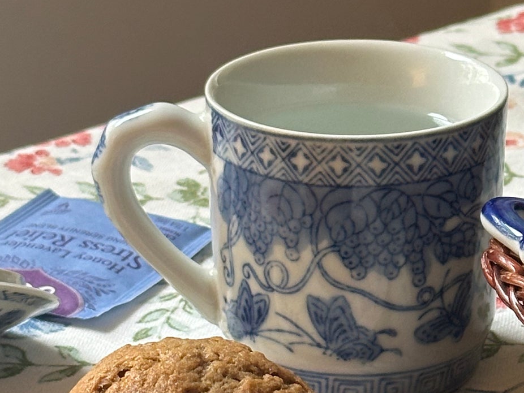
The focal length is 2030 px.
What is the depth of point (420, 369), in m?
0.60
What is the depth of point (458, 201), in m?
0.59
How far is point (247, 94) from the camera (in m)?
0.63
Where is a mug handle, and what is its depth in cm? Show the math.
Position in the image: (128, 204)
Endpoints: (132, 113), (211, 322)
Span in the image = sqrt((211 - 132)**2 + (322 - 113)**2) = 223 px
Real span ~ 6.7 cm
Distance from the camera = focal length * real span / span in the image = 2030 * 6.7 / 223 = 61.0 cm
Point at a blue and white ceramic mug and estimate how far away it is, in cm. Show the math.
Position in the image: (335, 210)
Endpoints: (149, 105), (485, 327)
Span in the image = sqrt((485 - 149)**2 + (327 - 105)**2) = 403 px
Real span ~ 11.8 cm
Distance from the camera = focal length * real span / span in the image = 2030 * 11.8 / 403 = 59.4 cm
